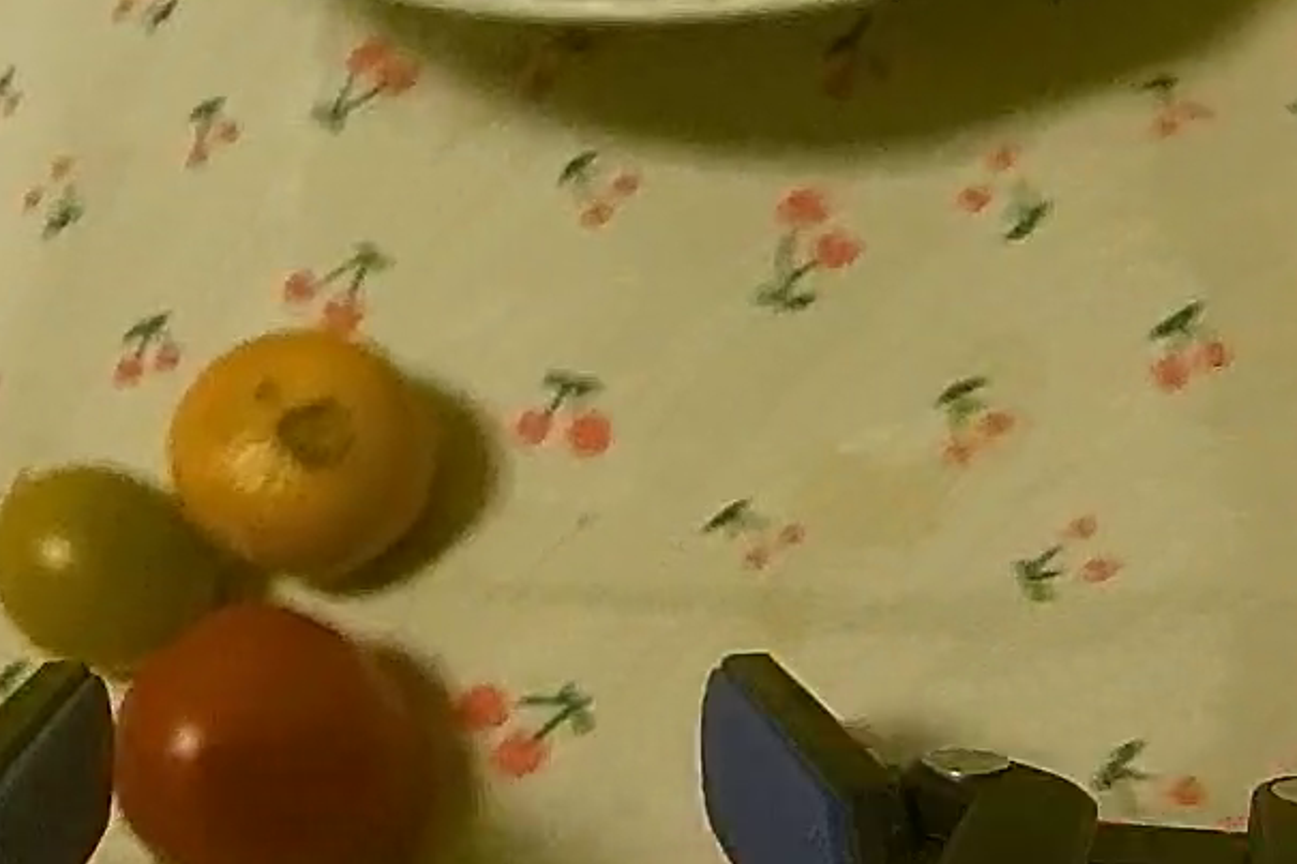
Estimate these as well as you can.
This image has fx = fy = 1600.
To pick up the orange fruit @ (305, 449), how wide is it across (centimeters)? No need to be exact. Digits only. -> 4
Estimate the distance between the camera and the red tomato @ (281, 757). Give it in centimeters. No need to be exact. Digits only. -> 19
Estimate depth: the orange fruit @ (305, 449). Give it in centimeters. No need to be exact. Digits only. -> 21
